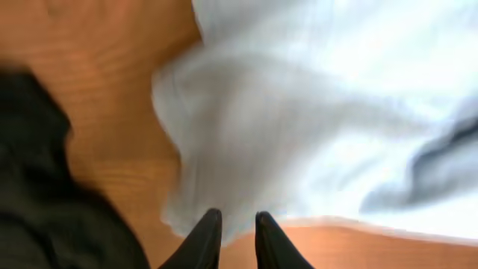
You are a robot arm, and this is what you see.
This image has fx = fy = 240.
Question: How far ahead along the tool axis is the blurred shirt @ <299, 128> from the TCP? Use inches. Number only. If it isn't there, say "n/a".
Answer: 3.8

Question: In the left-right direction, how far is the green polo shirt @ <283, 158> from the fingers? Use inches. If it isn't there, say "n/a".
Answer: n/a

